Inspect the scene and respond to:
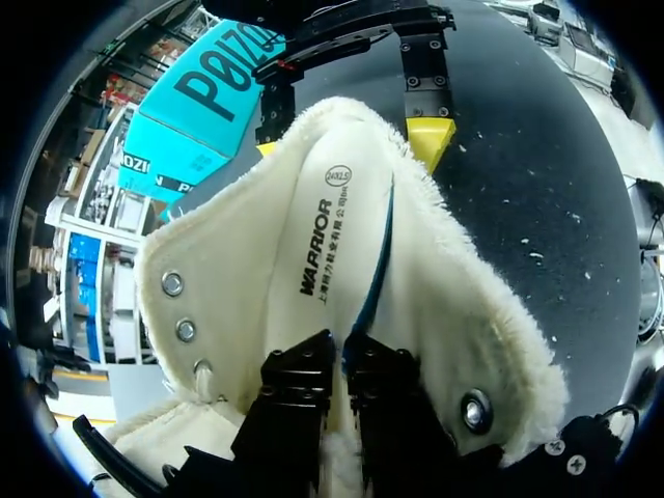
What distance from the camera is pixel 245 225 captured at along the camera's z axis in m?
0.095

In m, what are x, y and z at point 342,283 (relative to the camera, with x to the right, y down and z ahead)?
(0.002, 0.013, 0.103)

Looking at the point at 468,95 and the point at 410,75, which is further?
the point at 468,95

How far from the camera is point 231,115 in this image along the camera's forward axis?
0.226 meters

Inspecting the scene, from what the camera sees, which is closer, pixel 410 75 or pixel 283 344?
pixel 410 75

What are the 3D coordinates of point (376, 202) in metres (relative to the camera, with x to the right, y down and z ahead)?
(0.017, -0.024, 0.100)

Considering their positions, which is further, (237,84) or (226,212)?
(237,84)

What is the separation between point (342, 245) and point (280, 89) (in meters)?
0.110

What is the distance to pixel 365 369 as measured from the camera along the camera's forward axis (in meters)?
0.073

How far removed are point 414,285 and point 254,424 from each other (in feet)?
0.248

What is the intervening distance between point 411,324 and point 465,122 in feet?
0.408

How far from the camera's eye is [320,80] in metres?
0.186

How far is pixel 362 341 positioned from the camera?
90mm

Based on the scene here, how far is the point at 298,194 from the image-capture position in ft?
0.386

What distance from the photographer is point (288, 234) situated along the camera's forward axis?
4.57 inches

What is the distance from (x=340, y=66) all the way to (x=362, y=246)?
0.708 feet

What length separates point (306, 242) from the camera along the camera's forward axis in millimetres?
112
